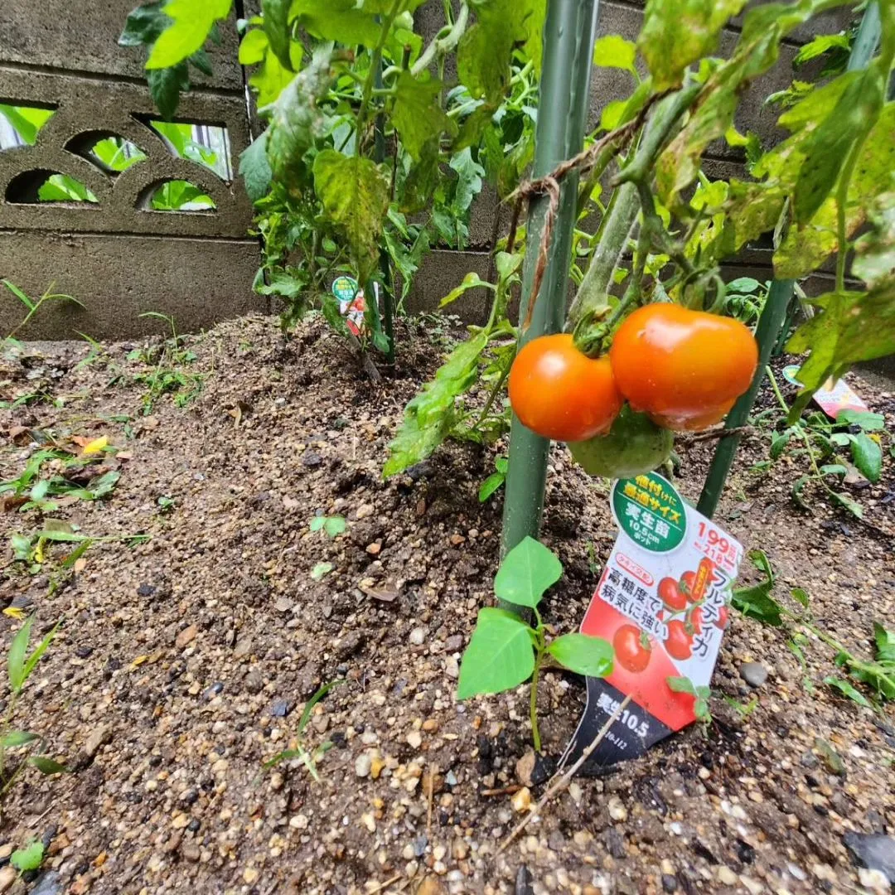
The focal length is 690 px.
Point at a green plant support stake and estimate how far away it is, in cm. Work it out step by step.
Position in the image: (748, 399)
Endpoints: (703, 515), (786, 280)
Apparent span = sqrt((786 - 703)**2 + (515 - 280)**2) = 249 px
Real span ~ 12.0 cm
Depth = focal length * real span / apparent span = 690 * 12.0 / 249 = 33.3 cm
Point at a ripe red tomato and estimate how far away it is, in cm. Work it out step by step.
Position in the image: (683, 365)
Endpoints: (610, 354), (752, 375)
Apparent span = sqrt((752 - 610)**2 + (375 - 354)**2) = 144 px
Real span ~ 4.8 cm
Depth = focal length * real span / apparent span = 690 * 4.8 / 144 = 23.0 cm
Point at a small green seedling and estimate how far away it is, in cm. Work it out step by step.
Position in the image: (523, 641)
Endpoints: (535, 541), (535, 747)
Apparent span = 747 - 541 = 206 px
Real span ~ 8.9 cm
Depth = focal length * real span / apparent span = 690 * 8.9 / 206 = 29.8 cm
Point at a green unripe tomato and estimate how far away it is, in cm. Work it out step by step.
Position in the image: (625, 447)
Endpoints: (575, 460), (673, 435)
Apparent span = sqrt((673 - 575)**2 + (460 - 435)**2) = 101 px
Real span ~ 4.1 cm
Depth = focal length * real span / apparent span = 690 * 4.1 / 101 = 28.0 cm
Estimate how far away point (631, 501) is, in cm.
34.9
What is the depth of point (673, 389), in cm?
22.9
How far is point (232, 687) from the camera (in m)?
0.410
